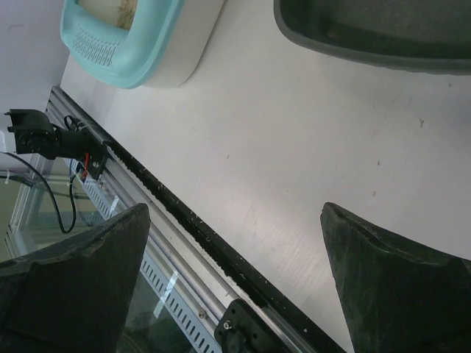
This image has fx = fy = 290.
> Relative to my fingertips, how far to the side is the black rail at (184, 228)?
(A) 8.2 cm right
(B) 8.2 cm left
B
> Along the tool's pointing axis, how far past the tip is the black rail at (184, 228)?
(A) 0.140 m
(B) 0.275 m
A
